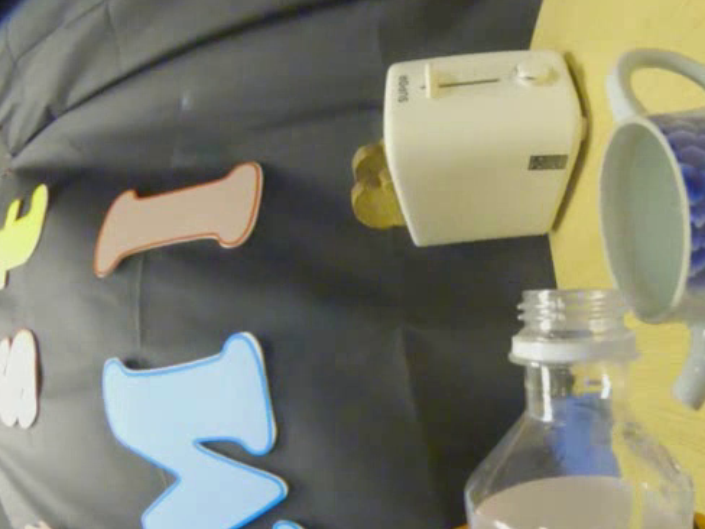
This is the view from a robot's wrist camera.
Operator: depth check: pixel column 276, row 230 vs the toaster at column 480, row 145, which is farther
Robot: pixel column 276, row 230
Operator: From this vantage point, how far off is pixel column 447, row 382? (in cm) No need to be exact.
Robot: 51
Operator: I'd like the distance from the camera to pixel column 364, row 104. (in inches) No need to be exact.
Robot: 26
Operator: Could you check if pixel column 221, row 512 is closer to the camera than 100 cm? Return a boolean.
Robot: true
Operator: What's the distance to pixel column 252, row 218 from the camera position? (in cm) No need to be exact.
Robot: 65
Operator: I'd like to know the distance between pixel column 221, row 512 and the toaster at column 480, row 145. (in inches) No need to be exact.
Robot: 23
